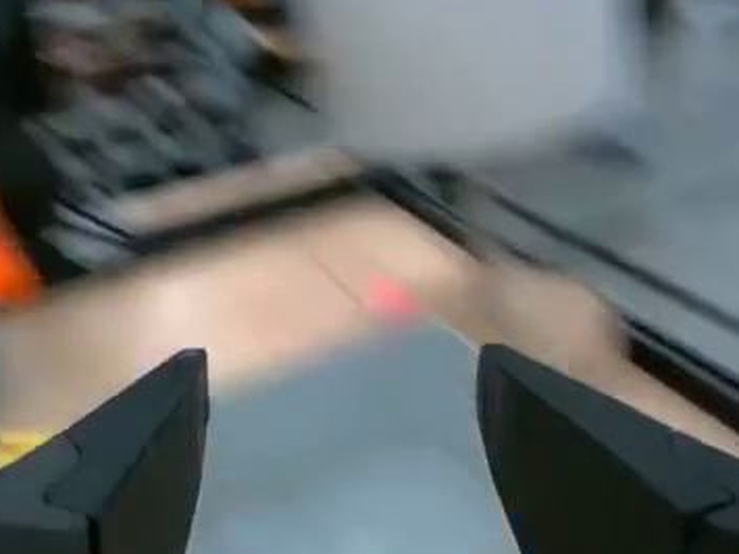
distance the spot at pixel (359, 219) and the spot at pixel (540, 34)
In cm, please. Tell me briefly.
The distance from the spot at pixel (359, 219) to the spot at pixel (540, 34) is 38.3 cm.
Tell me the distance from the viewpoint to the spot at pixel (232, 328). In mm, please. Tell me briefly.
In camera coordinates, the spot at pixel (232, 328) has a depth of 526 mm.
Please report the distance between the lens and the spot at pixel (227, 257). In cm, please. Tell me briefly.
The distance from the camera to the spot at pixel (227, 257) is 63.9 cm.
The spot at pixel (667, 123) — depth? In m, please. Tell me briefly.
In camera coordinates, the spot at pixel (667, 123) has a depth of 3.219 m.
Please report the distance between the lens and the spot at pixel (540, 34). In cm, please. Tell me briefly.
In this image, the depth of the spot at pixel (540, 34) is roughly 31.4 cm.
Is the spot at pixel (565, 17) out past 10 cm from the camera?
yes
